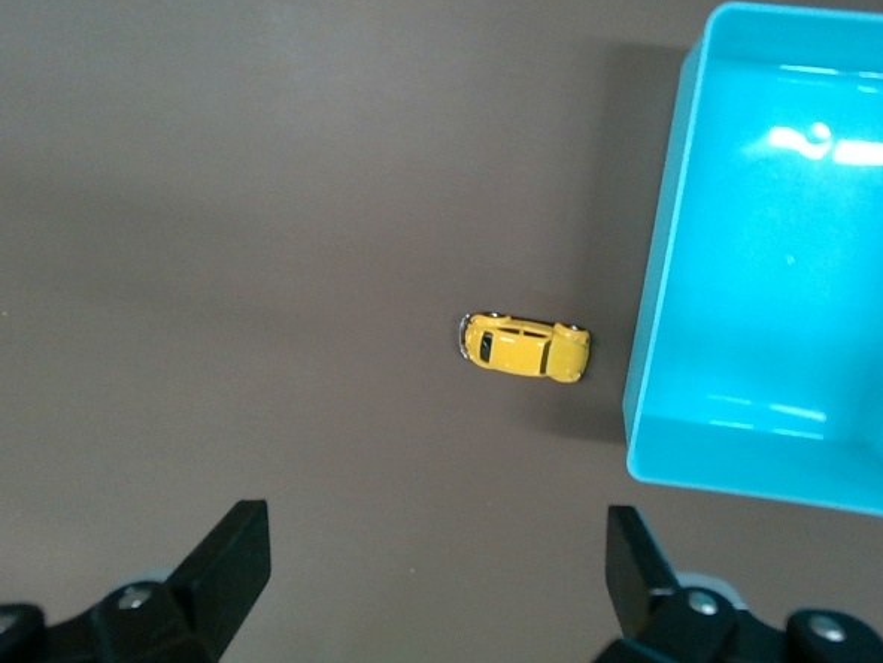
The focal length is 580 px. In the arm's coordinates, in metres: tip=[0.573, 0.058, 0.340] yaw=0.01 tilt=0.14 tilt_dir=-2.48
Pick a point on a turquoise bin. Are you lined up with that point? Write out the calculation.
Turquoise bin: pixel (791, 378)
Where the gripper would land: (507, 297)
Error right in the picture ≈ 0.242 m
Error up in the picture ≈ -0.069 m
Picture right, in the arm's axes = (cos(yaw), sin(yaw)) = (cos(0.01), sin(0.01)) = (1.000, 0.010)
Picture up, in the arm's axes = (-sin(yaw), cos(yaw)) = (-0.010, 1.000)
Move = error right × picture right + error up × picture up = 0.242 × (1.000, 0.010) + (-0.069) × (-0.010, 1.000) = (0.243, -0.067) m
Goal = tip + move = (0.573, 0.058) + (0.243, -0.067) = (0.816, -0.009) m
Length of the move = √(0.243² + (-0.067)²) = 0.252 m
Lined up (within 0.02 m)? 0.252 ≥ 0.02, so no
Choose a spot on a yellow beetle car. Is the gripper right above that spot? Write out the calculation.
Yellow beetle car: pixel (528, 348)
Where the gripper would land: (507, 297)
Error right in the picture ≈ 0.019 m
Error up in the picture ≈ -0.037 m
Picture right, in the arm's axes = (cos(yaw), sin(yaw)) = (cos(0.01), sin(0.01)) = (1.000, 0.010)
Picture up, in the arm's axes = (-sin(yaw), cos(yaw)) = (-0.010, 1.000)
Move = error right × picture right + error up × picture up = 0.019 × (1.000, 0.010) + (-0.037) × (-0.010, 1.000) = (0.019, -0.037) m
Goal = tip + move = (0.573, 0.058) + (0.019, -0.037) = (0.592, 0.021) m
Length of the move = √(0.019² + (-0.037)²) = 0.042 m
Lined up (within 0.02 m)? 0.042 ≥ 0.02, so no
